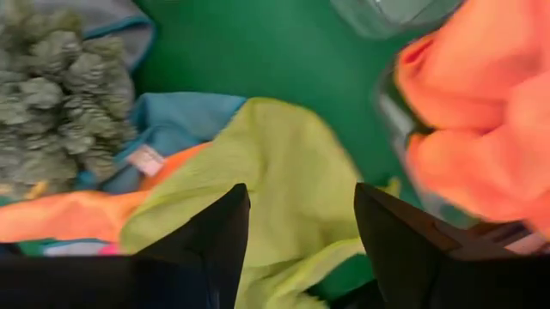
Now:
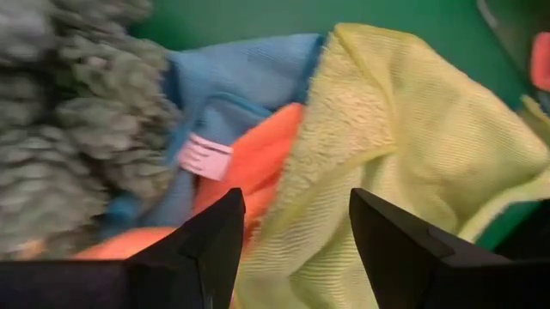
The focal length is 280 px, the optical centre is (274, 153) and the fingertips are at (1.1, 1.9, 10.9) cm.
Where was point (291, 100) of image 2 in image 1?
[210, 139]
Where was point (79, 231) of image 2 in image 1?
[62, 183]
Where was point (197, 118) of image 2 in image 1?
[148, 137]
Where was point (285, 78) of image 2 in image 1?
[215, 123]
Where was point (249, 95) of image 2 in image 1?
[188, 129]
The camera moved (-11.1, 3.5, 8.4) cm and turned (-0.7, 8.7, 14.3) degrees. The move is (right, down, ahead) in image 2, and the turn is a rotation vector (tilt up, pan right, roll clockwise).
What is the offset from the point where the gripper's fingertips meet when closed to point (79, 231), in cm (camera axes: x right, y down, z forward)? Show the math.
Same point in image 1: (62, 183)
Lens distortion: small
Corrected for the turn = (62, 183) rotated by (0.7, -8.7, -14.3) degrees = (3, 248)
Parallax in x = 3 - 79 = -76 px
Pixels from centre = 3 - 274 = -271 px
Depth = (focal length · move right - pixels from centre · move ahead) / parallax = (280 · (-11.1) - (-271) · 8.4) / (-76) = (-3108 - (-2276.4)) / (-76) = -831.6 / (-76) = 10.9 cm
Right of the camera = (x - centre x) · depth / focal length = (79 - 274) · 10.9 / 280 = -7.6 cm
Down from the camera = (y - centre y) · depth / focal length = (231 - 153) · 10.9 / 280 = 3.0 cm
Offset = (right, down, depth) - fingertips = (-7.6, 3.0, 10.9) - (1.1, 1.9, 10.9) = (-8.7, 1.1, 0.0) cm
Between the fingers? no
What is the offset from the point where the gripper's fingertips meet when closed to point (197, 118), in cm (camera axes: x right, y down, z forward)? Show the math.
Same point in image 1: (148, 137)
Lens distortion: small
Corrected for the turn = (148, 137) rotated by (0.7, -8.7, -14.3) degrees = (93, 172)
Parallax in x = 93 - 197 = -104 px
Pixels from centre = 93 - 274 = -181 px
Depth = (focal length · move right - pixels from centre · move ahead) / parallax = (280 · (-11.1) - (-181) · 8.4) / (-104) = (-3108 - (-1520.4)) / (-104) = -1587.6 / (-104) = 15.3 cm
Right of the camera = (x - centre x) · depth / focal length = (197 - 274) · 15.3 / 280 = -4.2 cm
Down from the camera = (y - centre y) · depth / focal length = (118 - 153) · 15.3 / 280 = -1.9 cm
Offset = (right, down, depth) - fingertips = (-4.2, -1.9, 15.3) - (1.1, 1.9, 10.9) = (-5.3, -3.8, 4.4) cm
Between the fingers? no
